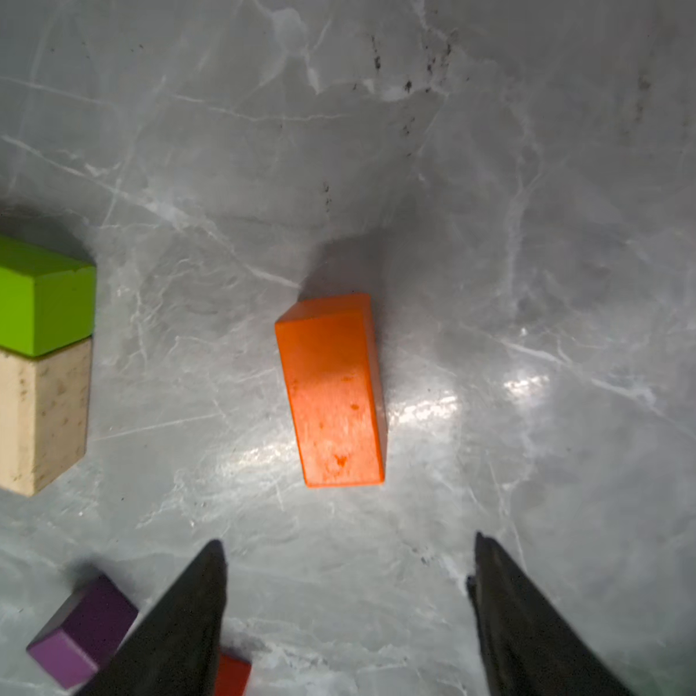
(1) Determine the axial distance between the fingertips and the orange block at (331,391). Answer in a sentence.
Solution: The along-axis distance from the fingertips to the orange block at (331,391) works out to 4.9 centimetres.
